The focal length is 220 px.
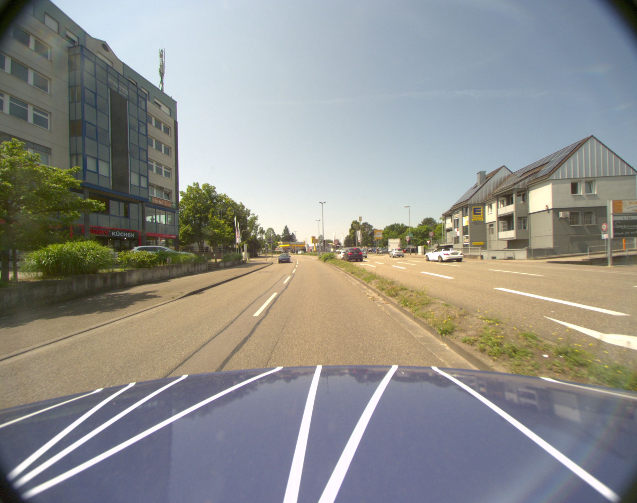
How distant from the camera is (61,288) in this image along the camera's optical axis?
8.17 m

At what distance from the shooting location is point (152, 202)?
91.4ft

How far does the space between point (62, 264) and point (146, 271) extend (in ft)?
12.3

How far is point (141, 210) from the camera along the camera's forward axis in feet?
87.3

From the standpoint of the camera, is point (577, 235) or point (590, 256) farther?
point (577, 235)

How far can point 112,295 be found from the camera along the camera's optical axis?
9.68 m

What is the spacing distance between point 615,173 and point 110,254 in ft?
139

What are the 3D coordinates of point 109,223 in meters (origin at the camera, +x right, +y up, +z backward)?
(-21.77, 3.11, -23.19)

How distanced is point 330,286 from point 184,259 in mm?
12023

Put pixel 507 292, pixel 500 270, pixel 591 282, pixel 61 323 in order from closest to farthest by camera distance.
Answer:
pixel 61 323
pixel 507 292
pixel 591 282
pixel 500 270

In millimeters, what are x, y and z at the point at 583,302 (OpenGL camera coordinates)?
(6603, -1206, -5607)

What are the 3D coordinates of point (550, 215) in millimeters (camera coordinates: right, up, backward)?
(24181, 4067, -23436)

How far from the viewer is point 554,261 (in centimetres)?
1751

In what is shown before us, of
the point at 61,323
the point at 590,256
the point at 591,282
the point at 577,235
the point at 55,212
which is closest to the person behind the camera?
the point at 61,323

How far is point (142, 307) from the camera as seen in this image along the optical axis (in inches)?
292

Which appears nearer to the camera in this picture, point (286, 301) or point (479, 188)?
point (286, 301)

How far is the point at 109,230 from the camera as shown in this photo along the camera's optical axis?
76.1 feet

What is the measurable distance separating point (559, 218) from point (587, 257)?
777 centimetres

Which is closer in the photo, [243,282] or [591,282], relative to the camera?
[591,282]

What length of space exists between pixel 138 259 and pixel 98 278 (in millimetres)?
2468

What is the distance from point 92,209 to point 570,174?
37.8 m

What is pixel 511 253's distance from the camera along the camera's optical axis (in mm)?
25554

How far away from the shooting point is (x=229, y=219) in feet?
210
